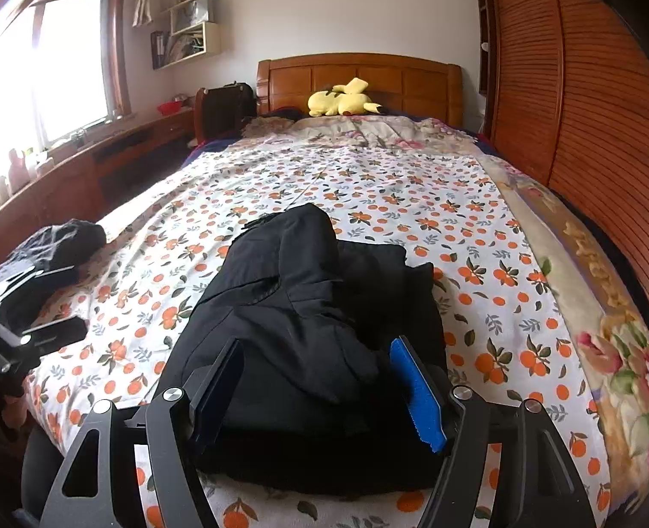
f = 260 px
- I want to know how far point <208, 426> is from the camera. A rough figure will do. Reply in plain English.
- About 6 cm.
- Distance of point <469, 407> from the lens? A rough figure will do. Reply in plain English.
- 6 cm, roughly.
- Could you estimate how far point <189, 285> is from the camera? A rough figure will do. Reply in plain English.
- That's 37 cm.
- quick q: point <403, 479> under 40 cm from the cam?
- Yep
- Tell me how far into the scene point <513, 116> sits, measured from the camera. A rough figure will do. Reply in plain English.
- Depth: 92 cm.
